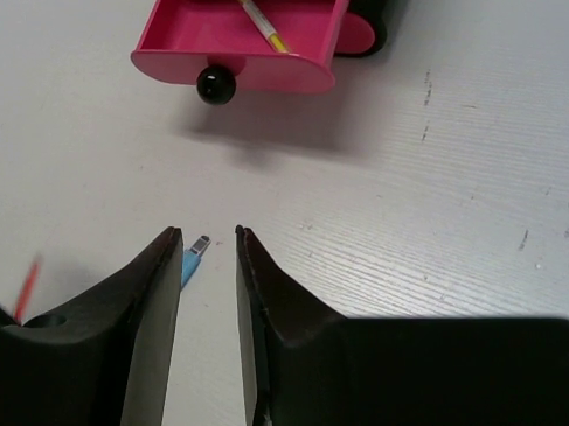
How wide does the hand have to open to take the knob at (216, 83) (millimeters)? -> 29mm
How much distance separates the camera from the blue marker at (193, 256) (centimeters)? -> The blue marker at (193, 256) sits about 38.3cm away.
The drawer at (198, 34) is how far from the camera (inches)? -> 16.2in.
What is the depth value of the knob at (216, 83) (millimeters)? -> Estimated at 343mm.
